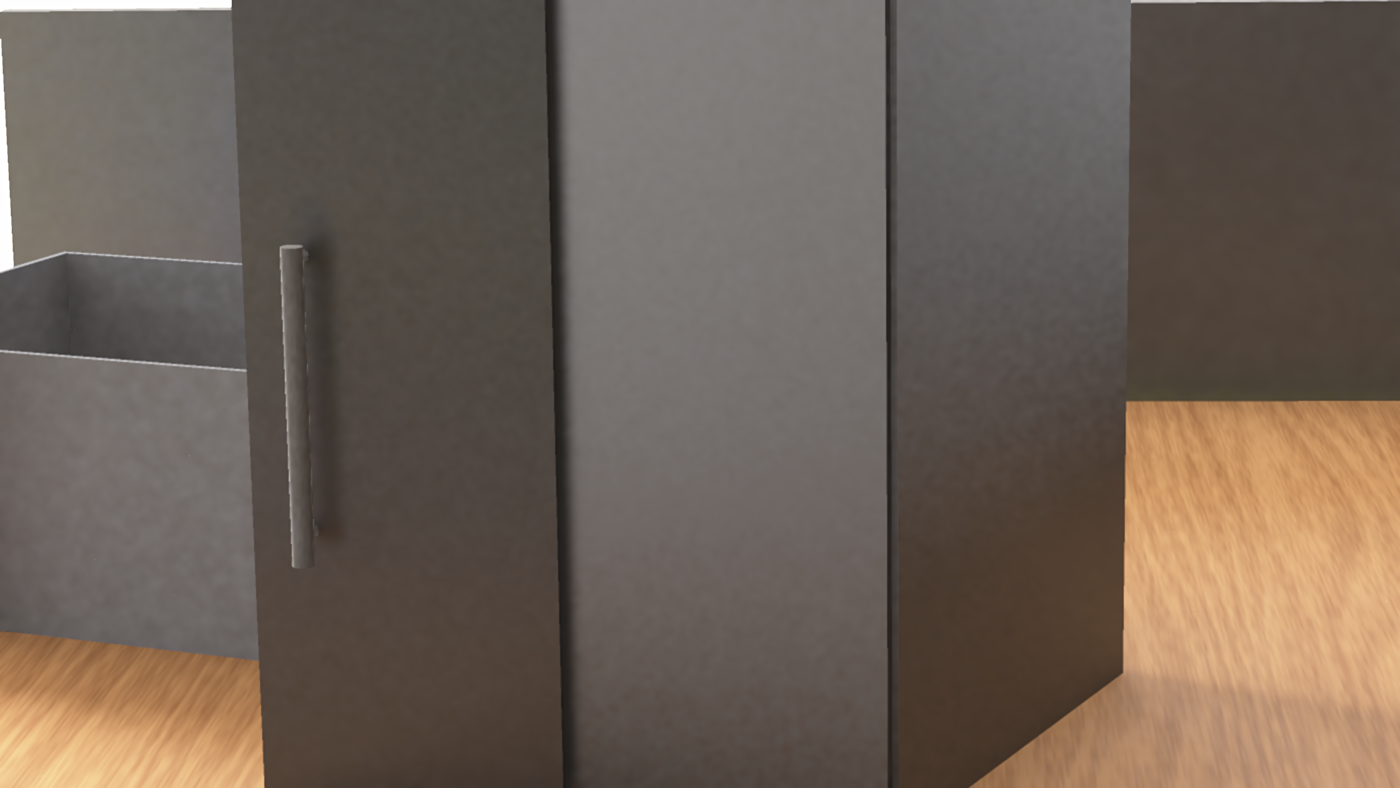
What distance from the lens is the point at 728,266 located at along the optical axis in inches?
67.55

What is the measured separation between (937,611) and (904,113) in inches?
10.03

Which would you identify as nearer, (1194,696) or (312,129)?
(312,129)

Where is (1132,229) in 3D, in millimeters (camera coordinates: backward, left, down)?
(-2704, -327, -124)

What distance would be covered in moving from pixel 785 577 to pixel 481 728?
185mm

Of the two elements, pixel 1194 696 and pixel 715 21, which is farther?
pixel 1194 696

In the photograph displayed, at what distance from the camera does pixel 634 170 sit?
1729 mm

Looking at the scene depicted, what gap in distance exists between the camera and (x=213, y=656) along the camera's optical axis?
6.778 ft

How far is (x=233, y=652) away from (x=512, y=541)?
1.106 feet

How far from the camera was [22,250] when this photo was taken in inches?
108.65

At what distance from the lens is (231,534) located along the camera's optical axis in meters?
2.045

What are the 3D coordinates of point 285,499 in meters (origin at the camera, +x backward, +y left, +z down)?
(-1.781, 0.207, 0.053)

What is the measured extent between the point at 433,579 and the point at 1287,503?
31.18 inches

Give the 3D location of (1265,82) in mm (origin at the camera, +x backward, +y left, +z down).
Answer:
(-2674, -423, -233)

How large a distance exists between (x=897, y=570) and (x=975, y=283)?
155mm

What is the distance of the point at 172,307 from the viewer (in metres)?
2.381

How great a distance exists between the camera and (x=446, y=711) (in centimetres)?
180.3

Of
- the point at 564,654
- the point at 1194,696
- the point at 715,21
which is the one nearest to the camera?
the point at 715,21

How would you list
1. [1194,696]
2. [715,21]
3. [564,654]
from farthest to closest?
[1194,696] → [564,654] → [715,21]

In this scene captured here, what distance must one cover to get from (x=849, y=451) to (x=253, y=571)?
1.563 feet

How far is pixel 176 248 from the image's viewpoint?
108.35 inches

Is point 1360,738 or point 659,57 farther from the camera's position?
point 1360,738

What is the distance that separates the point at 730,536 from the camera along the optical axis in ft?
5.724
